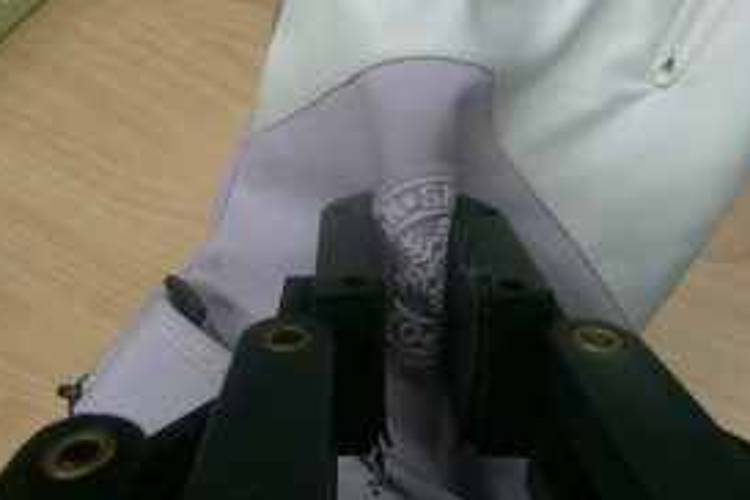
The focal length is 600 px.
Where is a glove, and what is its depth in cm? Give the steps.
Position in the image: (548, 48)
Opposite edges: (273, 46), (703, 243)
Span in pixels = sqrt((703 - 273)^2 + (243 - 46)^2) = 473 px
Physical span: about 9.6 cm
Depth = focal length * physical span / span in pixels = 600 * 9.6 / 473 = 12.2 cm
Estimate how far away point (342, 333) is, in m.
0.075
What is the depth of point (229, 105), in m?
0.340
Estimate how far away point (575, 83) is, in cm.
11.8
